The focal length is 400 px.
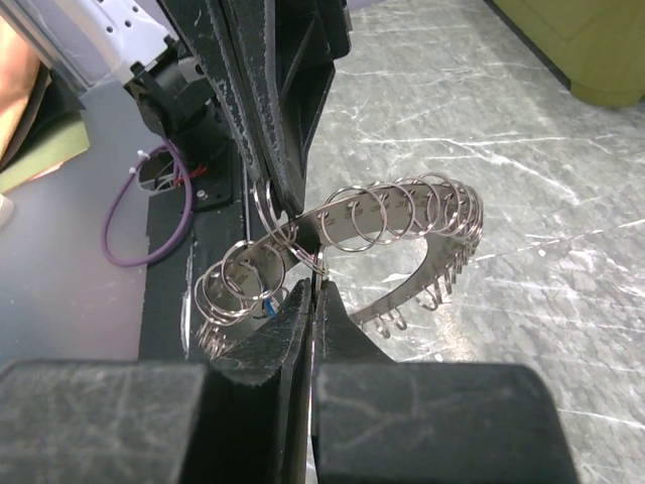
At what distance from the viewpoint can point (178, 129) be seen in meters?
0.462

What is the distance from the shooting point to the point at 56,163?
0.601 m

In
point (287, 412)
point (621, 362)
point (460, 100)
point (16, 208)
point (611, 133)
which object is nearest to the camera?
point (287, 412)

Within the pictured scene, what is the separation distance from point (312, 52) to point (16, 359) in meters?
0.477

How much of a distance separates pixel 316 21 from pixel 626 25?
0.367 m

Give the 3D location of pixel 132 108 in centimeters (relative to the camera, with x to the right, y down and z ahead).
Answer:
(-32.2, -21.5, 64.2)

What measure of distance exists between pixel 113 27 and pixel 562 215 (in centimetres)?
47.5

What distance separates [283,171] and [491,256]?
0.309 meters

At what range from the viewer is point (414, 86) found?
1.750 feet

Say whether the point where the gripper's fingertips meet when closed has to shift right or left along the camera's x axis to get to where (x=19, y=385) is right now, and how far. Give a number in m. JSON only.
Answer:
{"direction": "left", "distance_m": 0.021}

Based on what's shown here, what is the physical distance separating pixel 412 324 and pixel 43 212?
527 mm

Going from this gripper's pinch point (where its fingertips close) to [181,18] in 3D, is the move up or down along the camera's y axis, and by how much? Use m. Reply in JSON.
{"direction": "up", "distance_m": 0.086}

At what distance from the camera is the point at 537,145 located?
0.439m

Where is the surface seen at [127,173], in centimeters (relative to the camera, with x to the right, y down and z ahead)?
(-28.5, -9.3, 55.5)

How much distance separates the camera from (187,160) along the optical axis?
0.511 meters

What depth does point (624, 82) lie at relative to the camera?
1.345 feet

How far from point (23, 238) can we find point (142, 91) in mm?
292

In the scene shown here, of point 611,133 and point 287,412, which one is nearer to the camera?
point 287,412

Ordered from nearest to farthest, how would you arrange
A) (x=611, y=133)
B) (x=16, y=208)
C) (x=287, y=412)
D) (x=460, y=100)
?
1. (x=287, y=412)
2. (x=611, y=133)
3. (x=460, y=100)
4. (x=16, y=208)

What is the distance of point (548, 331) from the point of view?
33.6cm

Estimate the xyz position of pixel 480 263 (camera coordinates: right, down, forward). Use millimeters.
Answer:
(145, 23, 380)

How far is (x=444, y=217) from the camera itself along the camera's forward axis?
149 millimetres

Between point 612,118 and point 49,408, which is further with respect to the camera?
point 612,118

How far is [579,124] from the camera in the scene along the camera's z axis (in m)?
0.443

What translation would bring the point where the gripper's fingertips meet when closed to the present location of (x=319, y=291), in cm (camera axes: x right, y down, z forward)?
(0.2, -0.2, -2.0)

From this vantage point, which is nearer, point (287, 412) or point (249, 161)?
point (287, 412)

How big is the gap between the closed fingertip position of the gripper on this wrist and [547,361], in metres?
0.266
